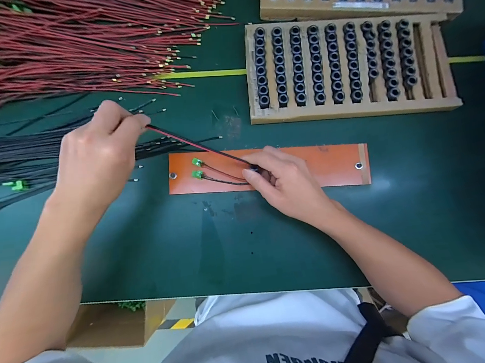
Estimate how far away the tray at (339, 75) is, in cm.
35.8
